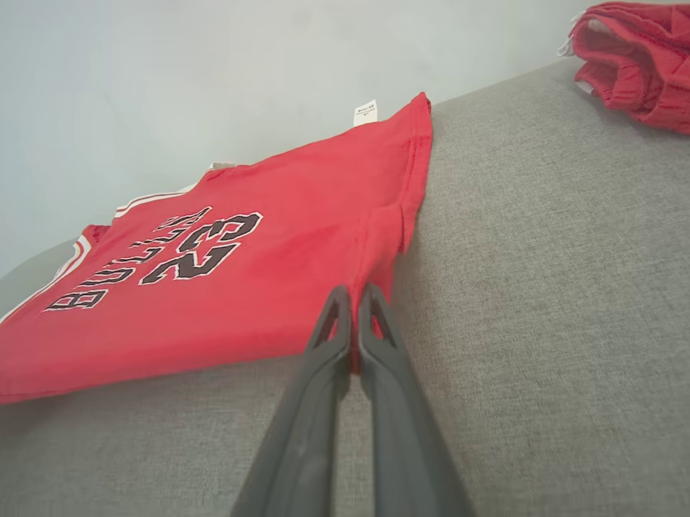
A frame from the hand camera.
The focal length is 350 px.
In the depth comparison of the spot at pixel (661, 265) and the spot at pixel (305, 207), the closer one is the spot at pixel (661, 265).
The distance between the lens and the spot at pixel (386, 102) is fifty-four centimetres.
The vector from the spot at pixel (246, 236) to the spot at pixel (589, 444) has a length of twenty-three centimetres.
The depth of the spot at pixel (589, 444) is eleven centimetres.
The distance from the camera to the spot at pixel (246, 236) is twenty-six centimetres.
The spot at pixel (366, 159) appears at a camera distance of twenty-nine centimetres.
The estimated distance from the spot at pixel (366, 159) to the spot at pixel (661, 265) is twenty-one centimetres.
From the lens, the spot at pixel (673, 107) is about eighteen centimetres away.
